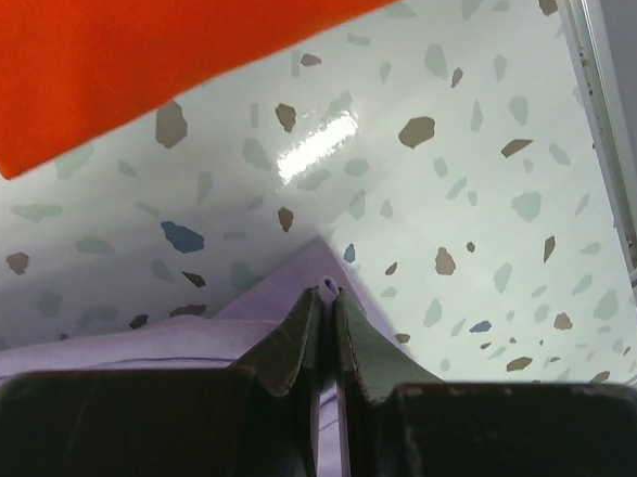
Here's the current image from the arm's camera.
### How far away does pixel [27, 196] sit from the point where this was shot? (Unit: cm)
Somewhere near 18.1 centimeters.

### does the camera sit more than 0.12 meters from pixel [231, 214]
yes

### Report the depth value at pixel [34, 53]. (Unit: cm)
Roughly 10.7 centimeters from the viewpoint.

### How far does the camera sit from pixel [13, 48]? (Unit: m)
Estimated at 0.105 meters.

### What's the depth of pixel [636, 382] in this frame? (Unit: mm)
The camera is 346 millimeters from pixel [636, 382].

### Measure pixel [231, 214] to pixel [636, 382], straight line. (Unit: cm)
Somewhere around 36.6 centimeters.

